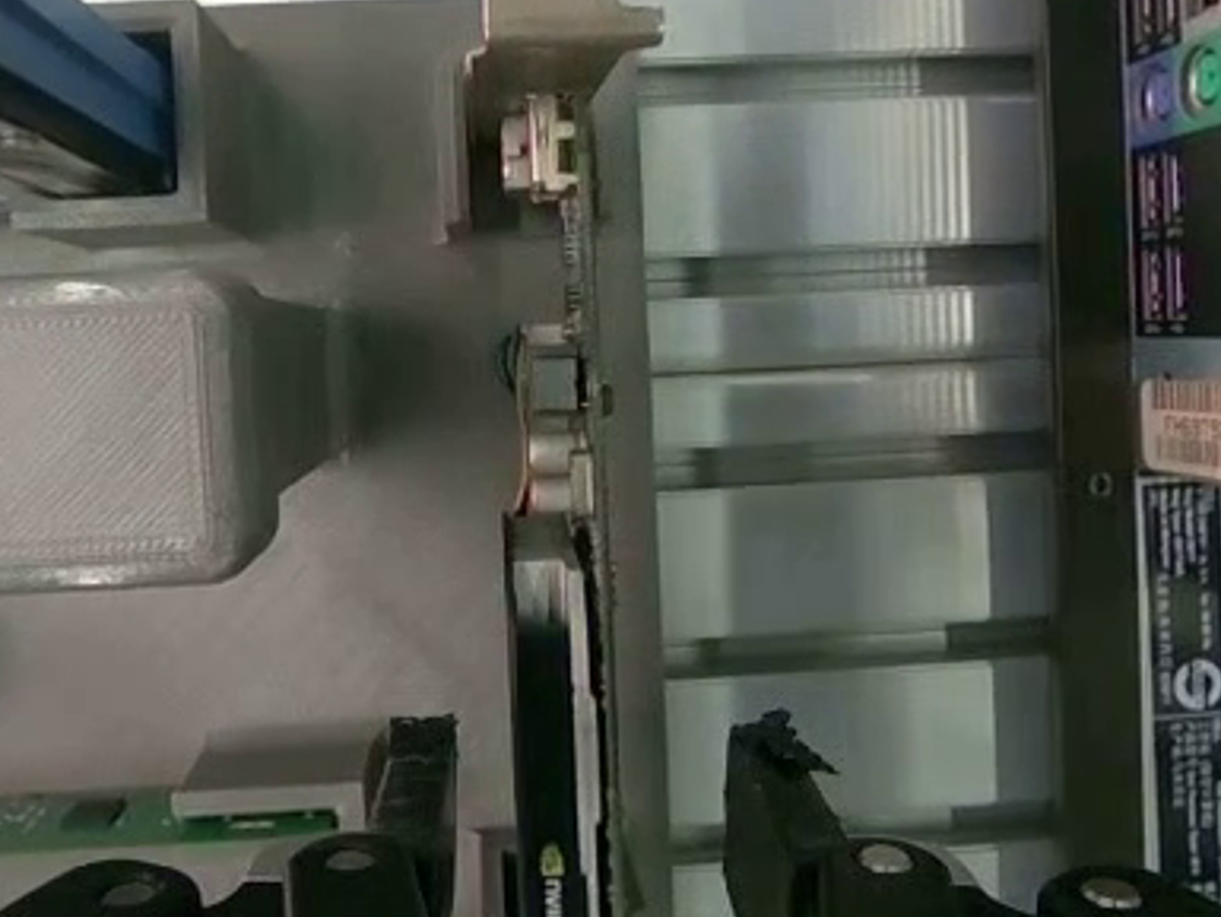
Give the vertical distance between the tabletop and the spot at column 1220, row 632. 2.0cm.
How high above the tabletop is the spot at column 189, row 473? 14.3cm.
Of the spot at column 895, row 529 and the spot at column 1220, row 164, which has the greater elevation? The spot at column 1220, row 164.
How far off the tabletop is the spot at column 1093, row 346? 1.8cm.
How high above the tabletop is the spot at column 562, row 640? 7.8cm.
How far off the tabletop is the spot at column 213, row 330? 14.2cm.
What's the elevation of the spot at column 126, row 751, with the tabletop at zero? 0.0cm.
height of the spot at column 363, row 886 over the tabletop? 15.8cm.
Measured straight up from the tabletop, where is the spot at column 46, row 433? 14.3cm.
